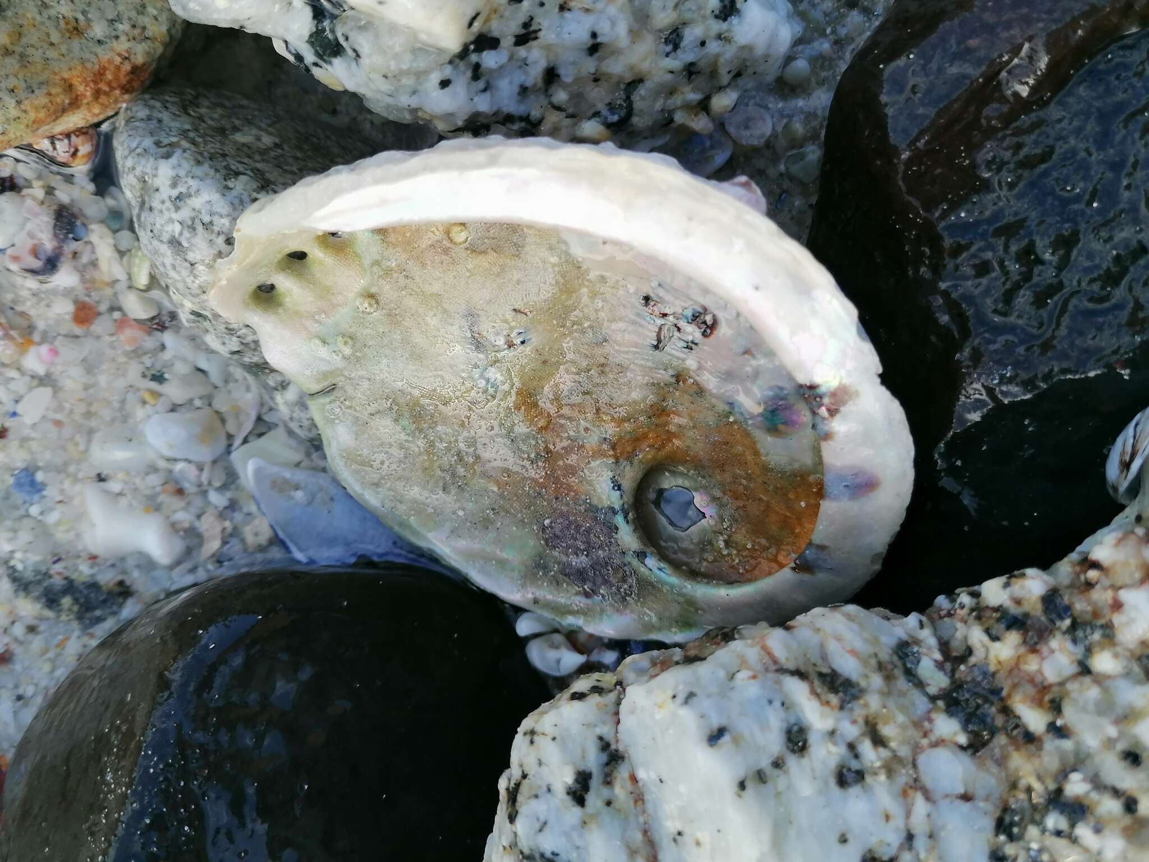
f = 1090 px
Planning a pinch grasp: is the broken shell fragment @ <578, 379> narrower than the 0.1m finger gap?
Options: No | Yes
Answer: Yes
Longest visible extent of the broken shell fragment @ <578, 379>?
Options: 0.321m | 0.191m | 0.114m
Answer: 0.114m
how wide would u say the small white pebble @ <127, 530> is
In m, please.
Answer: 0.010m
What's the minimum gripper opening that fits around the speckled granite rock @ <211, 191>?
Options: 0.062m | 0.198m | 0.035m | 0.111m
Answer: 0.062m
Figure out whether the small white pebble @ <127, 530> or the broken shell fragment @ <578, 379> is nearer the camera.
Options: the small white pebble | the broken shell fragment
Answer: the broken shell fragment
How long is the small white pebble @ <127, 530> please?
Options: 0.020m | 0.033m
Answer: 0.020m
